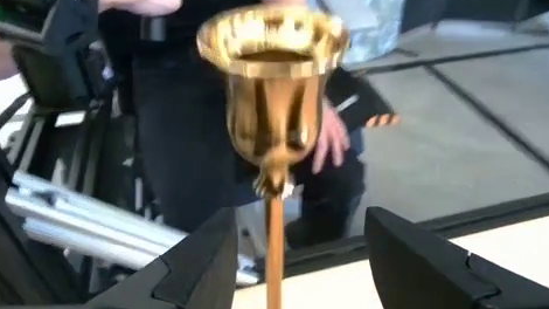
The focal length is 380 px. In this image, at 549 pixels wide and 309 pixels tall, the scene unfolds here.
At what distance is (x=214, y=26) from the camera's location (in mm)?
89

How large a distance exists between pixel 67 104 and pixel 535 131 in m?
2.052

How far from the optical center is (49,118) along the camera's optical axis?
14.90 inches

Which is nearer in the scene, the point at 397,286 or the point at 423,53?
the point at 397,286

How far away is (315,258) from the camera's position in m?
0.270

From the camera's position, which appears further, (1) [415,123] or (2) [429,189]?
(1) [415,123]

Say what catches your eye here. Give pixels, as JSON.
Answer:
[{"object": "person", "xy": [194, 25]}]

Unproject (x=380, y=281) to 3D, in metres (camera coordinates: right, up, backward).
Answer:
(0.027, -0.032, -0.096)

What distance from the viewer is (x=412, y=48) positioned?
2546mm

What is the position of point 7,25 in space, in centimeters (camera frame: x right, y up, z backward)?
(-22.1, 10.7, -31.3)

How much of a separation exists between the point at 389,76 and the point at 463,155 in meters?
0.744

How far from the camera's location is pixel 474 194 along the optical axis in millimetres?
1479

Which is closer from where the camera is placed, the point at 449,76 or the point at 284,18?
the point at 284,18

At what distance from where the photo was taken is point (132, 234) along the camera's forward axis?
0.206 metres

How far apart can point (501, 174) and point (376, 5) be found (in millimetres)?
1158

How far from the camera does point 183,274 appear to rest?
66 millimetres

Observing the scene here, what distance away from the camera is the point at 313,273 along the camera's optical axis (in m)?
0.260

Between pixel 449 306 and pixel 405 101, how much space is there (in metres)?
2.098
